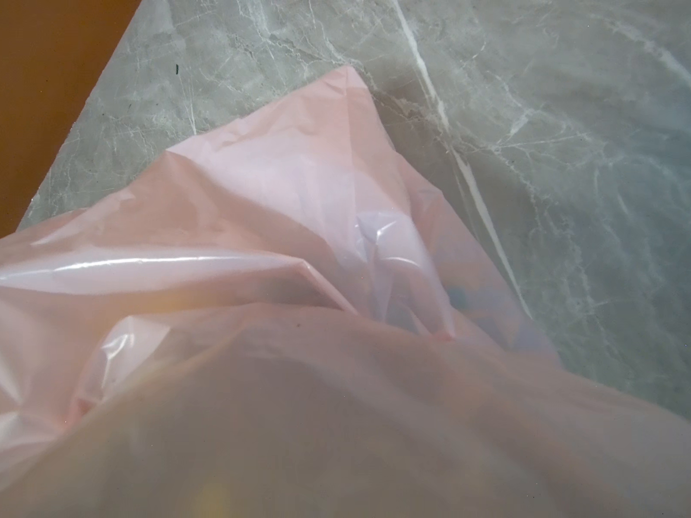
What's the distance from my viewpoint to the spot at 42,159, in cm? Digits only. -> 34.9
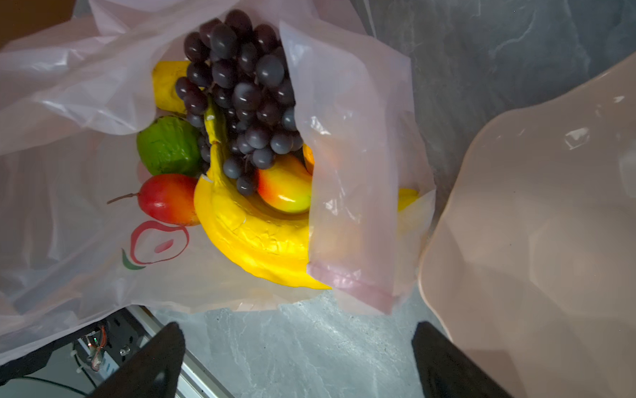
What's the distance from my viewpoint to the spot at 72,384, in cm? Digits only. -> 36.0
